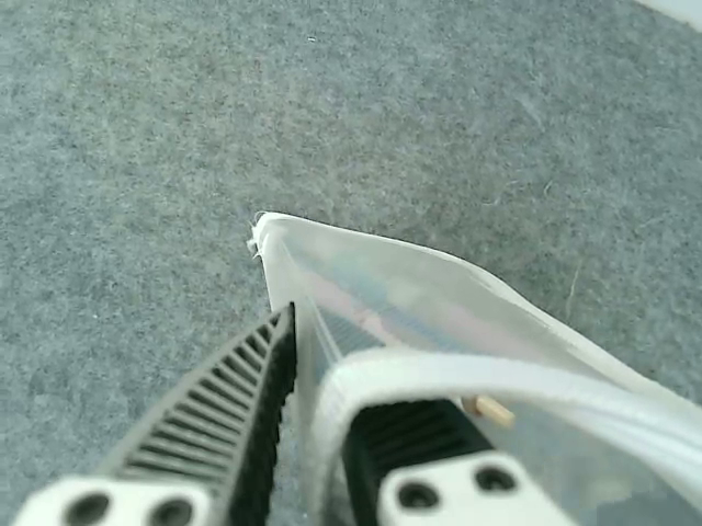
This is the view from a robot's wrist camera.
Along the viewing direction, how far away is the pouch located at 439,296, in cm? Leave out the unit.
25.2
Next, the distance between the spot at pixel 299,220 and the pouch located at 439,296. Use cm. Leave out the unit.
8.7
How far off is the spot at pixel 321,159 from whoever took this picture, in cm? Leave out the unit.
28.2
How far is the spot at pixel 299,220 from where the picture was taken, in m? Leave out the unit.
0.274
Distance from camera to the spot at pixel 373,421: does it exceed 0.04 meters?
Yes
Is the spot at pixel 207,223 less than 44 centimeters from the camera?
Yes
